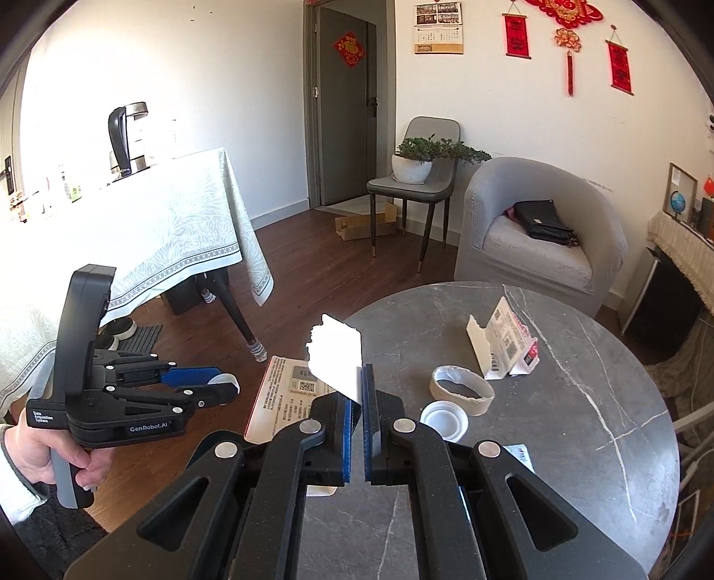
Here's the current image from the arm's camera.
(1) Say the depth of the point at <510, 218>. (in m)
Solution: approximately 1.150 meters
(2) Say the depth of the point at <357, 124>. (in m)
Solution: approximately 2.288 meters
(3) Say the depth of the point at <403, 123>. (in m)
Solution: approximately 1.492 meters
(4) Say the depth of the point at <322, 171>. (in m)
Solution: approximately 2.257 meters
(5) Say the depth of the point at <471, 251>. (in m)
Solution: approximately 1.028 meters
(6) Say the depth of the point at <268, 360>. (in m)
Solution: approximately 0.949 meters
